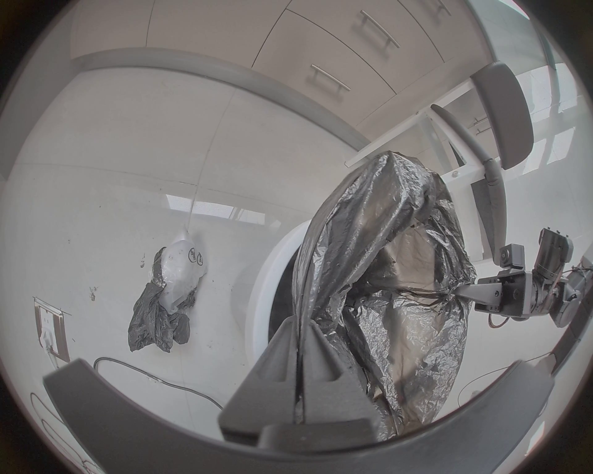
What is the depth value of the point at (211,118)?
36.7 centimeters.

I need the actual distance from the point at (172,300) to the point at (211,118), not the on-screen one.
47.8 centimeters.

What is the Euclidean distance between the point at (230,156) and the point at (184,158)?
11.8 centimeters.

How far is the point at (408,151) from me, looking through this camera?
64.8 centimeters.

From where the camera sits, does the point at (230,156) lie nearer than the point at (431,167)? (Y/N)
Y.

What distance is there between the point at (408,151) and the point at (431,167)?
22.8 centimeters.

